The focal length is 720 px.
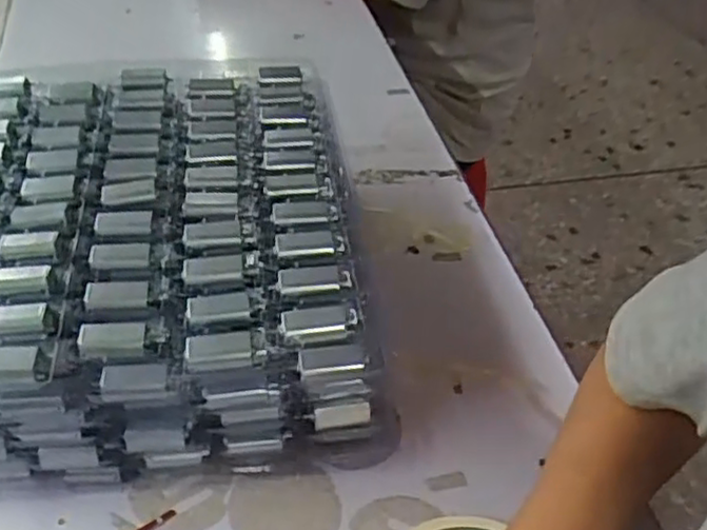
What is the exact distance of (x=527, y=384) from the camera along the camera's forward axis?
1.350 ft

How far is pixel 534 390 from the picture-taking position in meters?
0.410

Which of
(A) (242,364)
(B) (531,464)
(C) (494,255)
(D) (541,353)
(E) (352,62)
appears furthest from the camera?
(E) (352,62)

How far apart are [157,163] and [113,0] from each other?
23.69 inches

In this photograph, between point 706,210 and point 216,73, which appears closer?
point 216,73

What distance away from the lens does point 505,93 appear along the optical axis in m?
0.932

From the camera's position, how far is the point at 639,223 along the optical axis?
5.519 feet

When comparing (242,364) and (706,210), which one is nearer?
(242,364)

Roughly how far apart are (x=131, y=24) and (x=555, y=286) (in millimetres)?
975

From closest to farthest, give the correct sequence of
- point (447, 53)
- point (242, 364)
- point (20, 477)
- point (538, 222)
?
point (242, 364) → point (20, 477) → point (447, 53) → point (538, 222)

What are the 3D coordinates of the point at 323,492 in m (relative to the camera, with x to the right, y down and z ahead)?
(-0.015, 0.114, 0.357)

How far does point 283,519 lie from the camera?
34.5 cm

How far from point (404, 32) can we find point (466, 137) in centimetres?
17.6

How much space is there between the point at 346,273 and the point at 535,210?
4.609 feet

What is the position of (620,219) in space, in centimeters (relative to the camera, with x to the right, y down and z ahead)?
(59.1, -10.0, 166.3)

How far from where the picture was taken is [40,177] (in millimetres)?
368

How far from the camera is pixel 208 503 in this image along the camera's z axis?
0.347 m

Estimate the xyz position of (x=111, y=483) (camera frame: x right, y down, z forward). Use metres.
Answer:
(-0.121, 0.109, 0.346)

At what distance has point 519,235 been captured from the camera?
1619mm

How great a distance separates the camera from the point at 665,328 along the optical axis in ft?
0.995

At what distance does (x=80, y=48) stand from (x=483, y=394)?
2.712 ft

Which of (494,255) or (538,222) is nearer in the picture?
(494,255)

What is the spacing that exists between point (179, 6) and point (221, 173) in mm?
541
